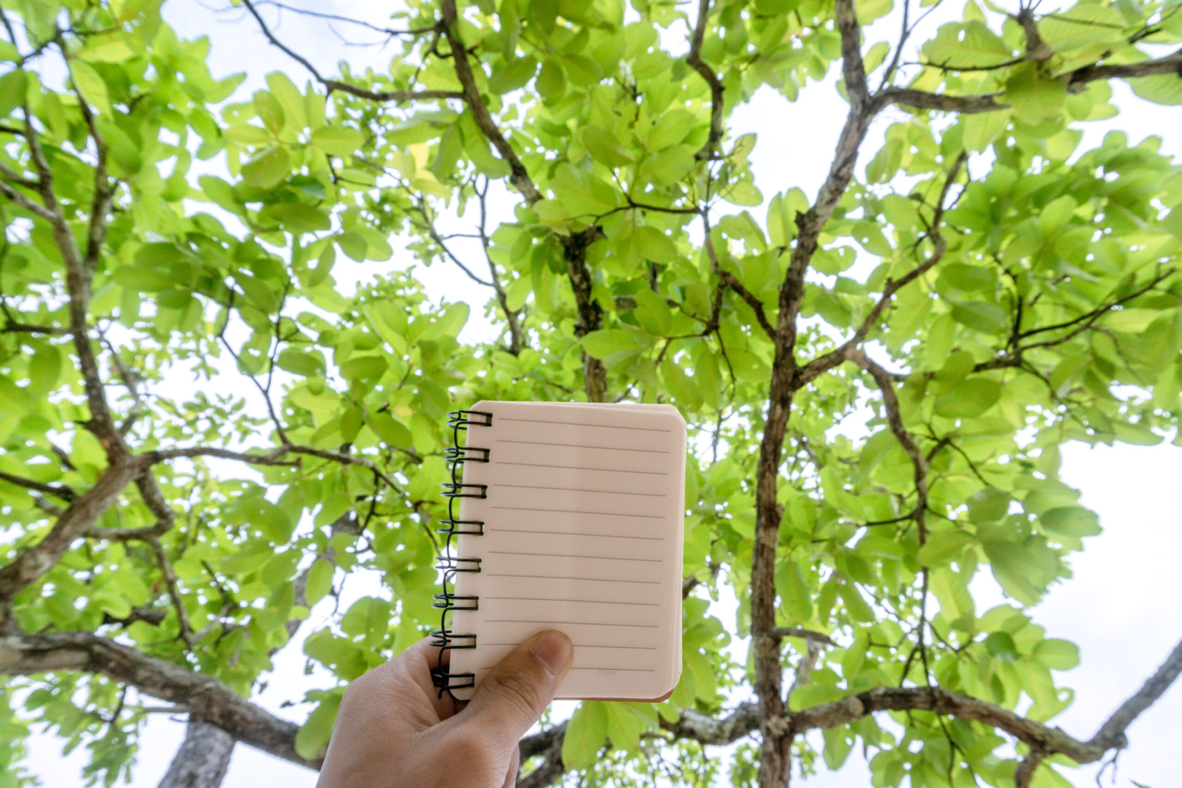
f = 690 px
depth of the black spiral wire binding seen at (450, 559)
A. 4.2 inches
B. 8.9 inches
B.

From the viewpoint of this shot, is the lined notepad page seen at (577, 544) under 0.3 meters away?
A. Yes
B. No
A.

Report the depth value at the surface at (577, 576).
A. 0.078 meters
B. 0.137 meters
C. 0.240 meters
C.

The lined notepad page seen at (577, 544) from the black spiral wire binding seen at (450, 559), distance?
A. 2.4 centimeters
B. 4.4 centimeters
B.

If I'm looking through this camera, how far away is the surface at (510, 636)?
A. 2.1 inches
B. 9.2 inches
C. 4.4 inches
B.

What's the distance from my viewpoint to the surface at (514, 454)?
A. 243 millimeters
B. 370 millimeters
A.

